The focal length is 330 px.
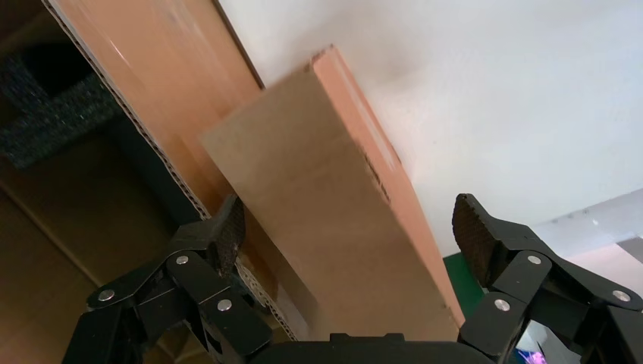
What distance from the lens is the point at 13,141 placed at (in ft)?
1.039

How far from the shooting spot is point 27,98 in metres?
0.308

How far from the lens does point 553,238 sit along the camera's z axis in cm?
88.3

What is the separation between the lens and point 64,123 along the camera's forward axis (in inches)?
12.17

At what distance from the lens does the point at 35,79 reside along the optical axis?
11.90 inches

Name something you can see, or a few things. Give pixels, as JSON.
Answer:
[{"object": "small box", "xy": [326, 213]}]

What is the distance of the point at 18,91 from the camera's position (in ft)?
1.001
